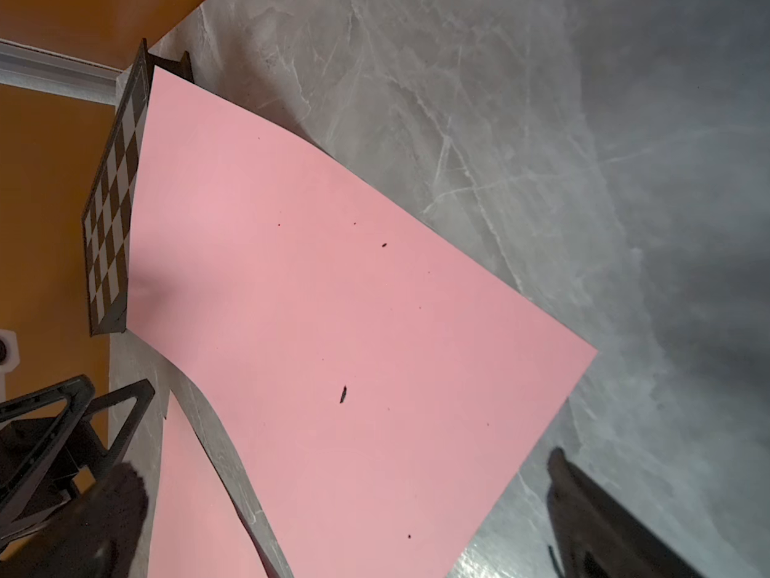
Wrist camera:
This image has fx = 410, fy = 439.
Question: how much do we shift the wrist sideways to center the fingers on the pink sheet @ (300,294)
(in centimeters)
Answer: Estimate: 2.7 cm to the left.

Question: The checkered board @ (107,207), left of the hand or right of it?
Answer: Easy: left.

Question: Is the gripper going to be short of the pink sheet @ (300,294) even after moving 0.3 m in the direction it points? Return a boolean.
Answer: false

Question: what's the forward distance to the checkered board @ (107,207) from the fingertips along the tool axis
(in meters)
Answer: Something like 0.355 m.

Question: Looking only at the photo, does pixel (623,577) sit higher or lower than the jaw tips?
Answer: In the photo, pixel (623,577) appears lower than the jaw tips.

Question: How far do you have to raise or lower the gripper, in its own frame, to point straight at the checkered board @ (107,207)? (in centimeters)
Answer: You'd move 7.4 cm down.

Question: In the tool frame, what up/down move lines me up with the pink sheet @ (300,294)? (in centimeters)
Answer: Go 4.3 cm down.

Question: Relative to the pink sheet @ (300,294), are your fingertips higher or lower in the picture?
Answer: In the picture, the fingertips appear lower than the pink sheet @ (300,294).

